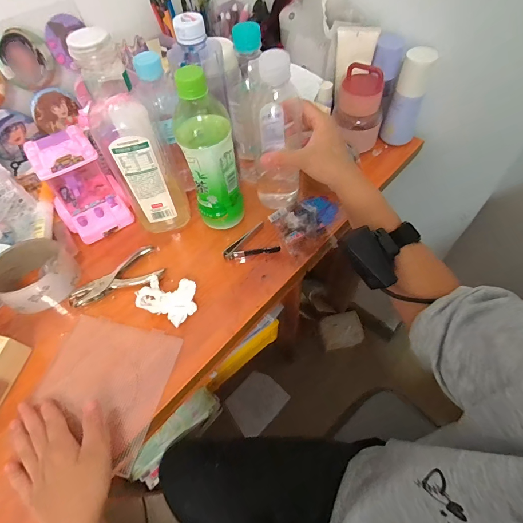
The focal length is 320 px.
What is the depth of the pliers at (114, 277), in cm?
43.8
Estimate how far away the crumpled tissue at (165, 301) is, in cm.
41.0
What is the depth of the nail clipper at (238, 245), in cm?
46.0
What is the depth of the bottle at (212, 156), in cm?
41.0
